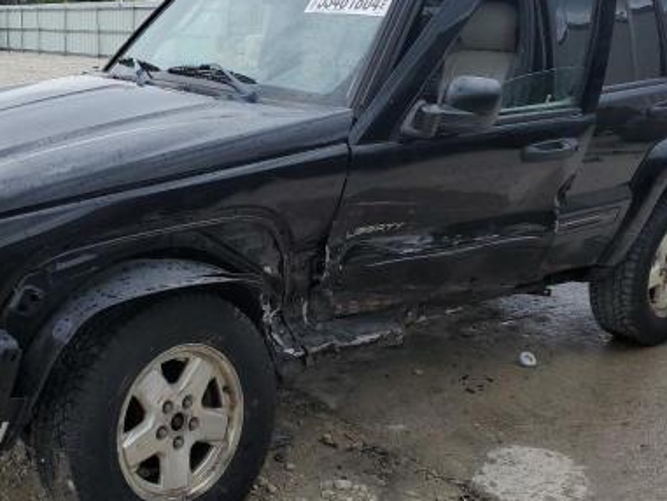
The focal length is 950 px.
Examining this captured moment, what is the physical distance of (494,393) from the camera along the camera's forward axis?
446 centimetres

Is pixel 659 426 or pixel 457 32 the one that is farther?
pixel 659 426

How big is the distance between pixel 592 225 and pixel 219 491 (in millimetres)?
2167

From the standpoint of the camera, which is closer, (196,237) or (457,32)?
(196,237)

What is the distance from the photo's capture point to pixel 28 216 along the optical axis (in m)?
2.51

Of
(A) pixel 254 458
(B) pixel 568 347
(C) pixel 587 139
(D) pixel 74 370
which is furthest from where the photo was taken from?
(B) pixel 568 347

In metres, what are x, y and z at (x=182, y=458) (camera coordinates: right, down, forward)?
(-0.47, 0.65, 2.93)

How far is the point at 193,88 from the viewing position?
3.63 metres

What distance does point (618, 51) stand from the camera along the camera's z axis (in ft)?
14.2

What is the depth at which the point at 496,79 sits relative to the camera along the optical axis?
11.9ft

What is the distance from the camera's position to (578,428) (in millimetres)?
4156

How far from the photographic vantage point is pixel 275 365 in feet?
10.7

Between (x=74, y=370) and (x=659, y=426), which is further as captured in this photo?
(x=659, y=426)

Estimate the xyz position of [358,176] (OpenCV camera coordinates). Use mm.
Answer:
(81, -252, 3229)

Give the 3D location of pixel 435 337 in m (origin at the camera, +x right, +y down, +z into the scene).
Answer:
(0.54, 0.46, 5.09)

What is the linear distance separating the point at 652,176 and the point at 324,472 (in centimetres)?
212

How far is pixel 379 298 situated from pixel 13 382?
147 cm

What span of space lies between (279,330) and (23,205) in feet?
3.53

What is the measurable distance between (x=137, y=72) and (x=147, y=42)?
1.24 feet

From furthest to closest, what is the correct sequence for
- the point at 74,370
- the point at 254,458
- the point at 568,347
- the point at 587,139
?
the point at 568,347 > the point at 587,139 > the point at 254,458 > the point at 74,370

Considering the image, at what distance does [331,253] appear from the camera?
3.26 meters

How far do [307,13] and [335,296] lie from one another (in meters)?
1.13

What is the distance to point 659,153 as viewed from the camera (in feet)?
14.8
